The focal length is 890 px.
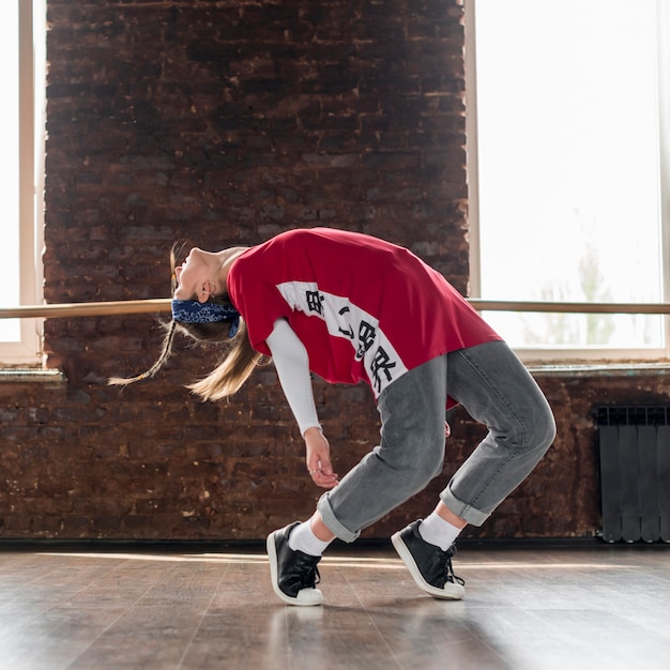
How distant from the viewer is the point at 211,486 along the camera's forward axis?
11.8ft

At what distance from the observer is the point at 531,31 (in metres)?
4.09

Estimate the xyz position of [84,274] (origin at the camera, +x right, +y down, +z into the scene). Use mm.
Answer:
(-1037, -250, 3682)

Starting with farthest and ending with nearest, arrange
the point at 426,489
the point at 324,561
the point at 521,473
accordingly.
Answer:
the point at 426,489
the point at 324,561
the point at 521,473

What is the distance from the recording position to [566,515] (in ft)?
11.8

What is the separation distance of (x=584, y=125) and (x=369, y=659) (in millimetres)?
3231

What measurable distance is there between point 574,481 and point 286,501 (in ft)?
3.84

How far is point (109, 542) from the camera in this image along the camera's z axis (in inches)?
140

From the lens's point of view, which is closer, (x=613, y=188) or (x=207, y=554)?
(x=207, y=554)

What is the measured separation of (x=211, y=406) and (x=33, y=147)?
1456mm

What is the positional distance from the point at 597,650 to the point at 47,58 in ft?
10.8

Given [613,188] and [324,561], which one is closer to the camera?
[324,561]

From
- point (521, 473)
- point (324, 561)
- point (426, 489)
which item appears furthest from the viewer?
point (426, 489)

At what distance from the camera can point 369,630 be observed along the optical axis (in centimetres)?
165

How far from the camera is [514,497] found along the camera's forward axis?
3.60 meters

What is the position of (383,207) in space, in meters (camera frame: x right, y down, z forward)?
(0.20, -0.53, 3.69)

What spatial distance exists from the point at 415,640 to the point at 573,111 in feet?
10.2

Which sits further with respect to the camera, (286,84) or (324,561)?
(286,84)

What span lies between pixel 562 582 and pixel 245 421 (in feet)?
5.36

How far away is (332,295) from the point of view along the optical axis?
1.99m

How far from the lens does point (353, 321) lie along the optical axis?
77.8 inches

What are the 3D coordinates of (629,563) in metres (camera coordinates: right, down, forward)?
(0.93, 0.72, 2.81)

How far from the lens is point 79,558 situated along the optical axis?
3092 millimetres
